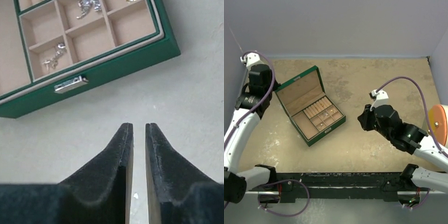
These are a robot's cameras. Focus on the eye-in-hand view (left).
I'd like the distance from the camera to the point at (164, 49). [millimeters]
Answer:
316 mm from the camera.
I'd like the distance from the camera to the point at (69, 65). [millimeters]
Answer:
345 mm from the camera.
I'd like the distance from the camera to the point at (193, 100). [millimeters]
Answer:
337 mm from the camera.
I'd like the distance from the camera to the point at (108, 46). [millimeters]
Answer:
334 mm from the camera.
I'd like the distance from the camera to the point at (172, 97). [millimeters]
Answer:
346 mm from the camera.
